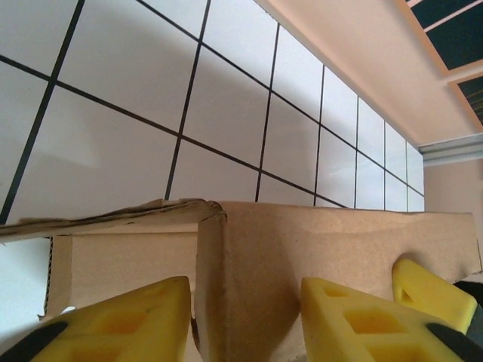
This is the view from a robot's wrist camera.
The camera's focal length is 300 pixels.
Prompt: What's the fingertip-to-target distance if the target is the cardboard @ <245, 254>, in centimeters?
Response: 1.6

